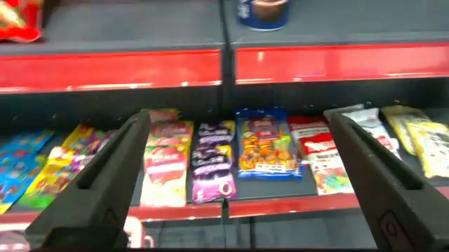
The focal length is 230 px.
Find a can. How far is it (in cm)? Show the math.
Pixel: (262, 13)
Edges: (238, 15), (287, 15)
Apparent span = 287 - 238 = 49 px
Real span: about 6.0 cm
Depth = focal length * real span / apparent span = 230 * 6.0 / 49 = 28.2 cm
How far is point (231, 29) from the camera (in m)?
0.28
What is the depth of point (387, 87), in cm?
71.8
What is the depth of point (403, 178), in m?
0.08
